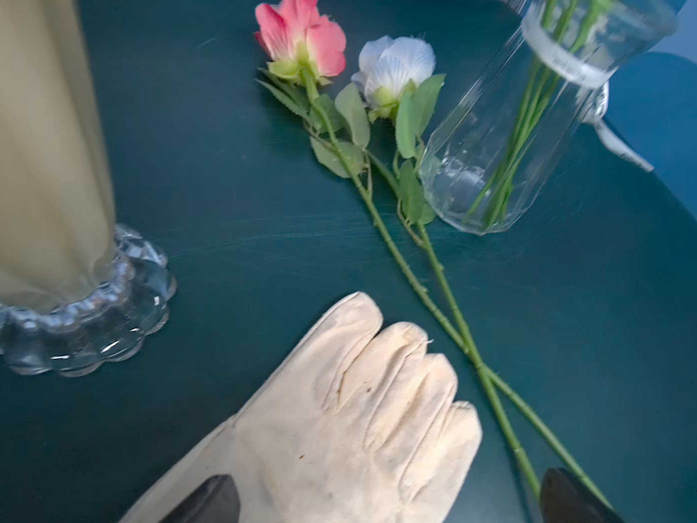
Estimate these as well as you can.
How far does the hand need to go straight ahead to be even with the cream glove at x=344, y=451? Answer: about 2.9 inches
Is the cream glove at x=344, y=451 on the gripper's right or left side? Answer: left
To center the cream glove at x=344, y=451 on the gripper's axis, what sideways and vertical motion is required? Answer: left by 1.1 inches, down by 3.4 inches
